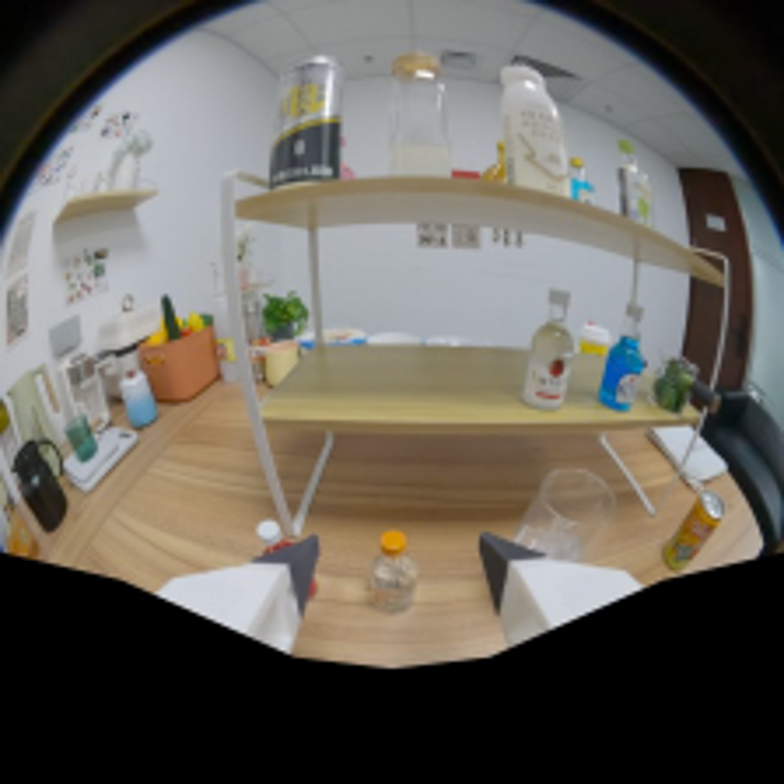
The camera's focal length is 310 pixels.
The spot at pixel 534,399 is 168 mm above the table.
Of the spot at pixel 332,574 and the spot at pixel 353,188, the spot at pixel 332,574 is lower.
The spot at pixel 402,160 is 347 mm above the table.
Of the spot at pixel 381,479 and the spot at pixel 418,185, the spot at pixel 381,479 is lower.
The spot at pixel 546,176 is 347 mm above the table.
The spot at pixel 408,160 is 347 mm above the table.
